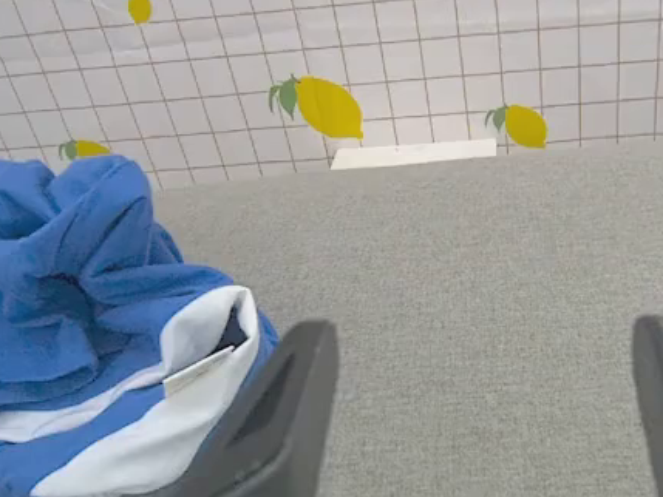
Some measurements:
Q: Can the camera see the garment right now?
A: Yes.
Q: What distance is the spot at pixel (96, 332) from the camera at? I need it in inches.
A: 13.0 inches.
